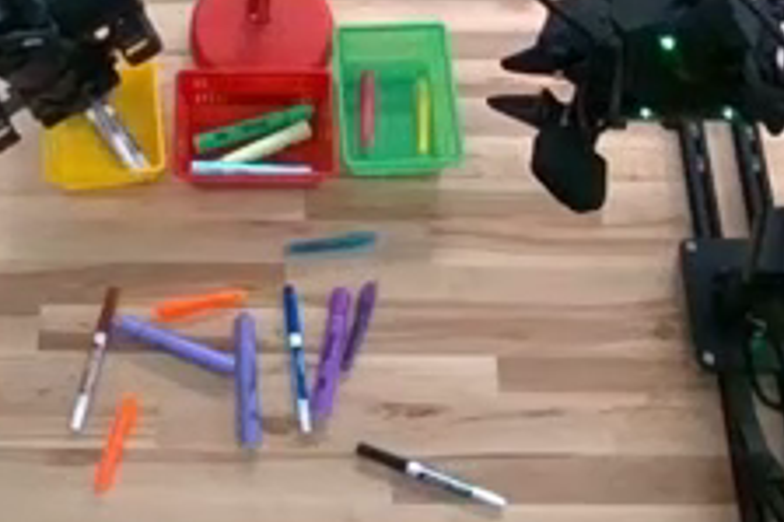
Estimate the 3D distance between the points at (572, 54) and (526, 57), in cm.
11.6
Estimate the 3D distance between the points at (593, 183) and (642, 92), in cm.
7.5
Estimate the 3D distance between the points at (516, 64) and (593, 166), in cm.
11.7
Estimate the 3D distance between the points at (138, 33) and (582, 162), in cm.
38.6
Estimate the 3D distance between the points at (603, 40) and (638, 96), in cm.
4.7
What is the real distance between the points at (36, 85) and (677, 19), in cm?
49.7
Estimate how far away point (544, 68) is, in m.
0.865
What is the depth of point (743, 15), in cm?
67.5
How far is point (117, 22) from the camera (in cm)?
96.4
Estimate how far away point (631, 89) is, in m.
0.760
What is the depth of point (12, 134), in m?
0.977
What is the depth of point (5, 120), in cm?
97.2
